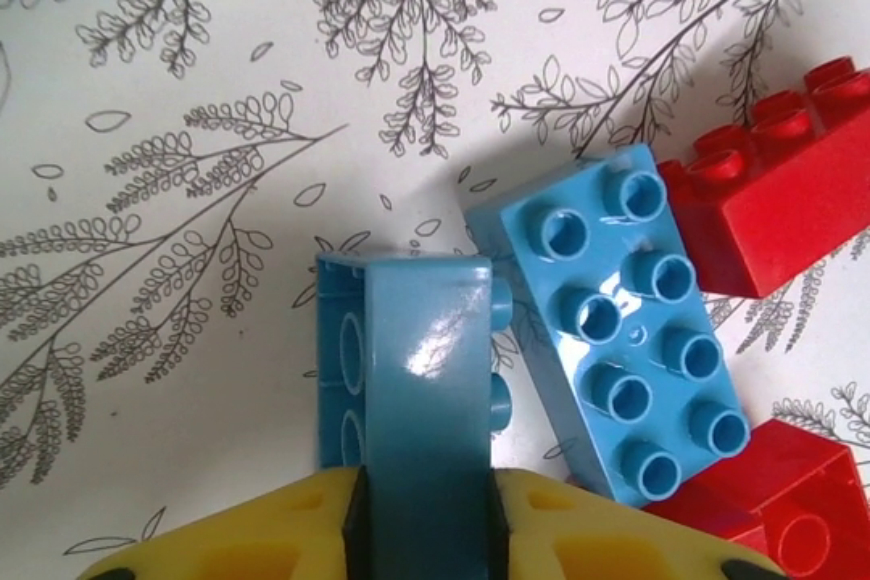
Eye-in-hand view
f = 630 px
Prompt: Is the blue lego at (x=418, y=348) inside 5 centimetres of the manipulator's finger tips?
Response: yes

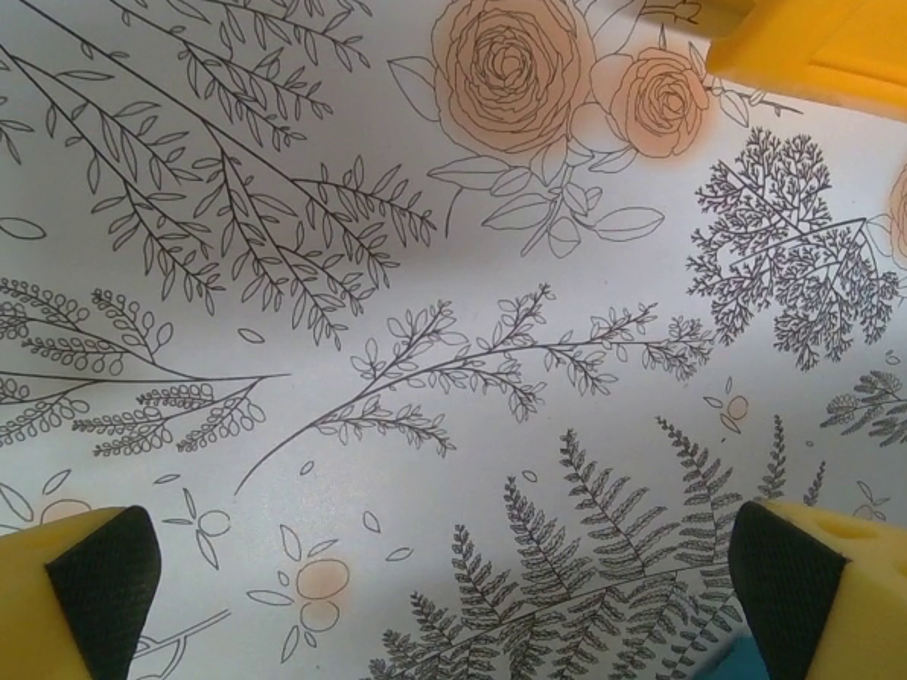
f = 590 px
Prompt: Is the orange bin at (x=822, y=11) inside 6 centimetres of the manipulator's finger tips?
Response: no

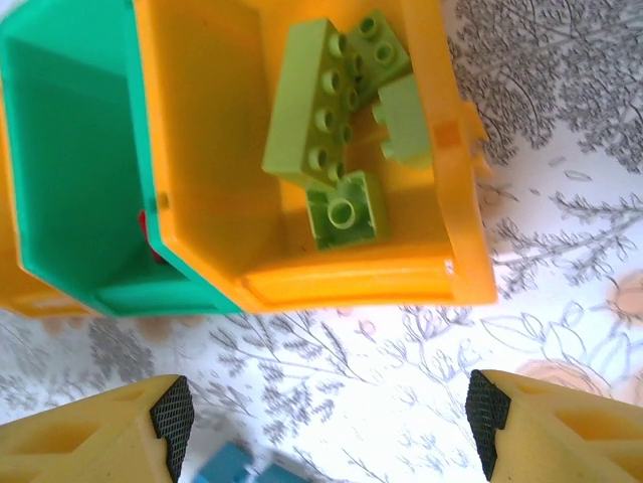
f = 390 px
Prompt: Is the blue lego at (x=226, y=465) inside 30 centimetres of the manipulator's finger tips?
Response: yes

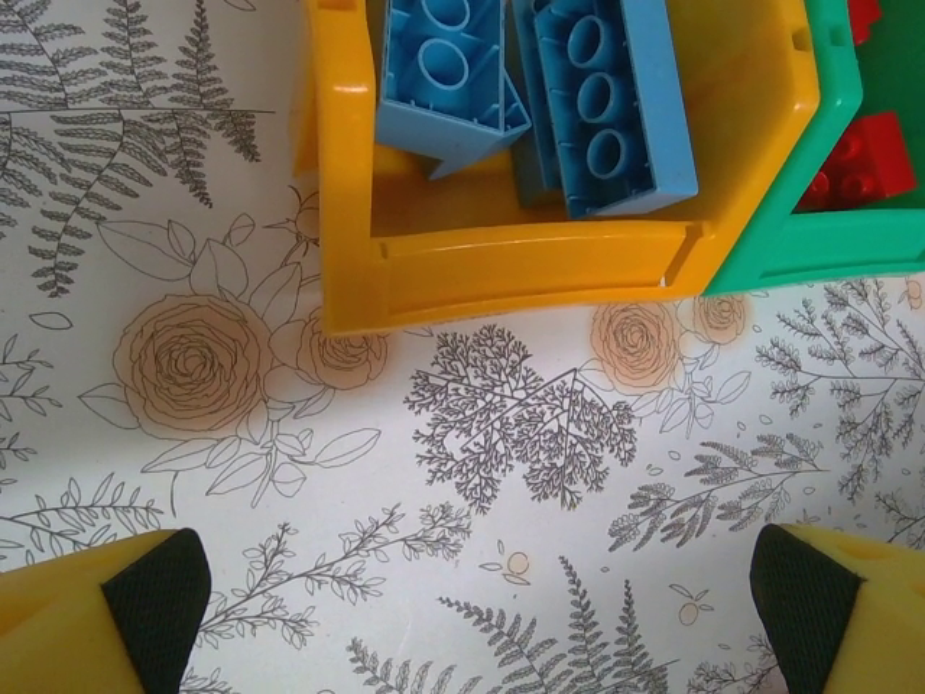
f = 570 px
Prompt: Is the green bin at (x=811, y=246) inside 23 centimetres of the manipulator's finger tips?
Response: yes

